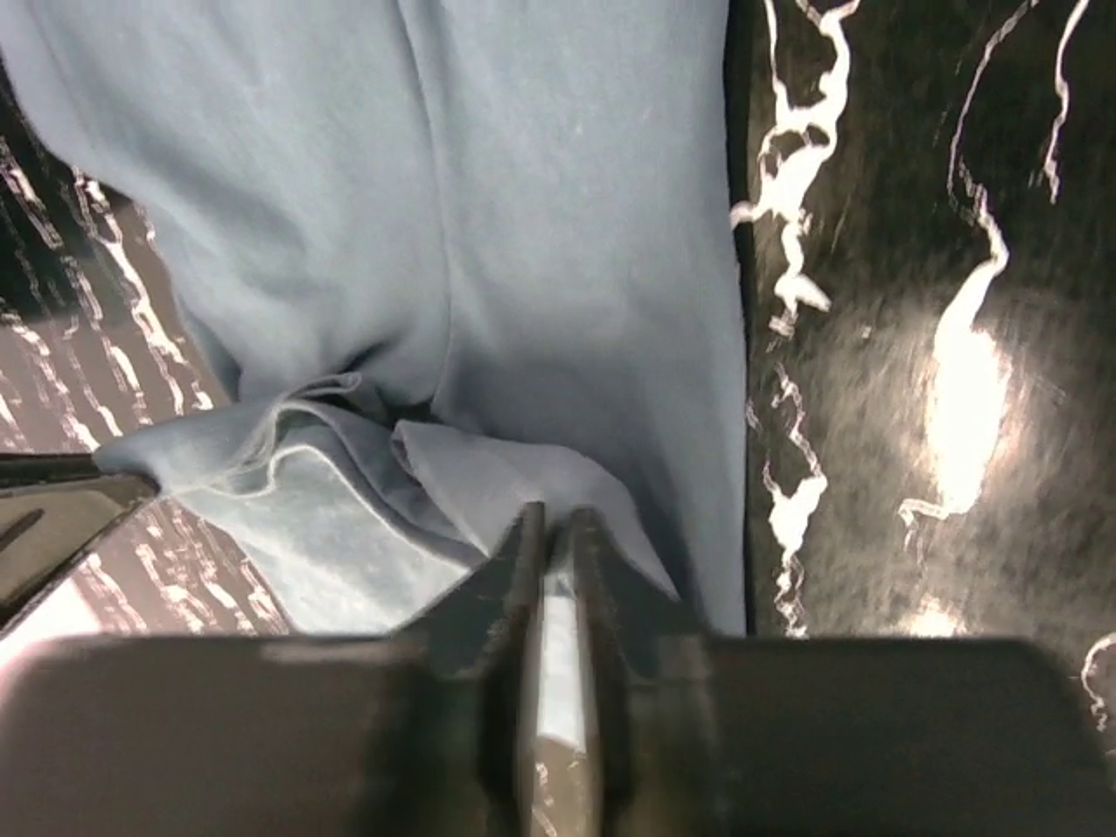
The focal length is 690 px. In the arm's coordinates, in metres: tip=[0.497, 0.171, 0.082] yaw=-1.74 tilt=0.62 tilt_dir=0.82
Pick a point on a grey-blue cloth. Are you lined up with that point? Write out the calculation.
Grey-blue cloth: pixel (440, 217)
Where the gripper would land, going straight down: (665, 399)
Offset right in the image ~ -0.073 m
Offset up in the image ~ 0.042 m
Image right, in the arm's axes = (cos(yaw), sin(yaw)) = (cos(-1.74), sin(-1.74)) = (-0.168, -0.986)
Image up, in the arm's axes = (-sin(yaw), cos(yaw)) = (0.986, -0.168)
Move = offset right * image right + offset up * image up = -0.073 * (-0.168, -0.986) + 0.042 * (0.986, -0.168) = (0.054, 0.065) m
New position = tip + move = (0.497, 0.171) + (0.054, 0.065) = (0.551, 0.236) m
Distance to move = sqrt(0.054**2 + 0.065**2) = 0.085 m
Lined up (within 0.02 m)? 0.085 >= 0.02, so no
